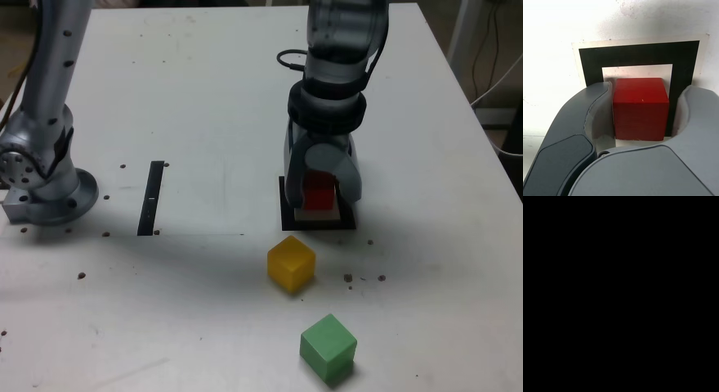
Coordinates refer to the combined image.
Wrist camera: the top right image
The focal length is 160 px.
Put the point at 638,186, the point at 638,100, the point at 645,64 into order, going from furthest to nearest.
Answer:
the point at 645,64 > the point at 638,100 > the point at 638,186

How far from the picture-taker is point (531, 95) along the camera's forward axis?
0.166 metres

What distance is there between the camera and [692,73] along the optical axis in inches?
5.59

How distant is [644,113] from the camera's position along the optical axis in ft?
0.387

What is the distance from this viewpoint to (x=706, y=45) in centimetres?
12.9

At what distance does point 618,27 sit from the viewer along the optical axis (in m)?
0.124

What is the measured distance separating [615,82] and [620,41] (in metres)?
0.039

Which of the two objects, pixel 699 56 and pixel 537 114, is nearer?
pixel 699 56

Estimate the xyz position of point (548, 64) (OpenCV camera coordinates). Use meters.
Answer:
(-0.069, -0.031, 0.145)

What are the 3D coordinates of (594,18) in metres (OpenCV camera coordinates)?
(-0.020, -0.061, 0.121)

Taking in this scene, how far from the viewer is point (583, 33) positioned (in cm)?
12.8

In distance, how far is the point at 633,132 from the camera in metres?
0.128

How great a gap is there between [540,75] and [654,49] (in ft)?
0.363

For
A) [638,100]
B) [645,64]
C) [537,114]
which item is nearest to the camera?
[638,100]

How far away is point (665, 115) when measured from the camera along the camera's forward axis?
11.7 cm

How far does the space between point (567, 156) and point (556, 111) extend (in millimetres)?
123

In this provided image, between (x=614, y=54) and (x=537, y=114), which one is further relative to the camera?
(x=537, y=114)

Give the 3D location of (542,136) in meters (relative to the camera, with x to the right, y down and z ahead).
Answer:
(-0.104, 0.050, 0.203)

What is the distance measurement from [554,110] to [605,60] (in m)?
0.086

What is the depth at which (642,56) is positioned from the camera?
0.448 ft

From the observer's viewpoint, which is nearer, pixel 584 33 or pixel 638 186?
pixel 638 186

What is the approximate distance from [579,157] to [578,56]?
0.324 feet
